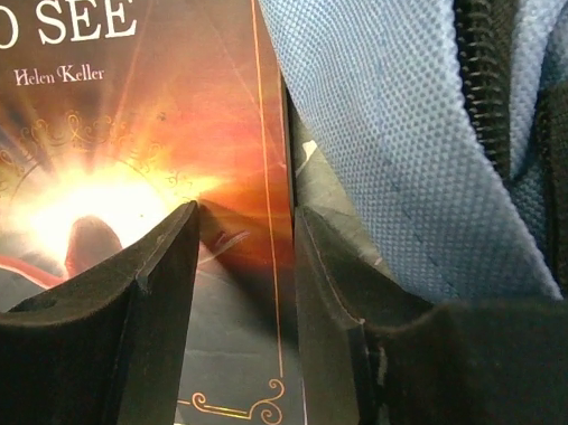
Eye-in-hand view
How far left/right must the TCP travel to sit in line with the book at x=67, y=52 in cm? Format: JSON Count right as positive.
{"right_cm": -5.3}
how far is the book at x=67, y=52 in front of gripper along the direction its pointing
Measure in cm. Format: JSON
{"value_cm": 3.5}
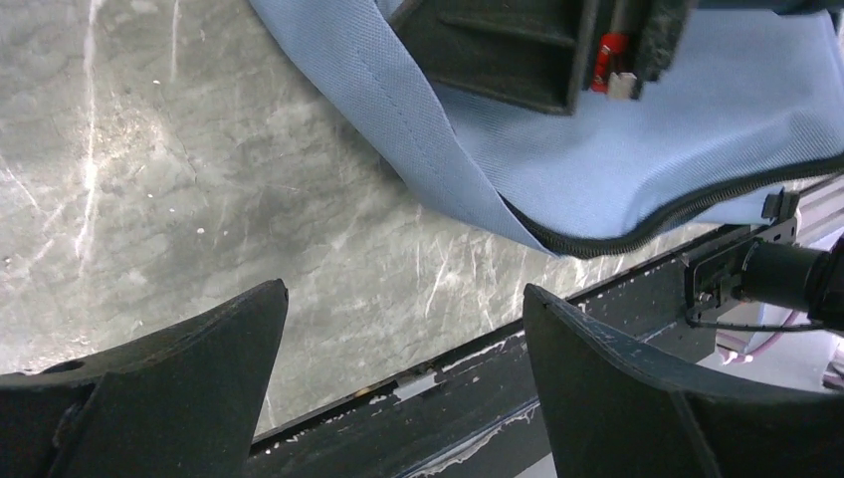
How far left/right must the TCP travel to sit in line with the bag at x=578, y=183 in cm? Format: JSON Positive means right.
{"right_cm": 7.3}
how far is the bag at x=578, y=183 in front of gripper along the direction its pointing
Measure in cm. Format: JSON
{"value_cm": 5.6}
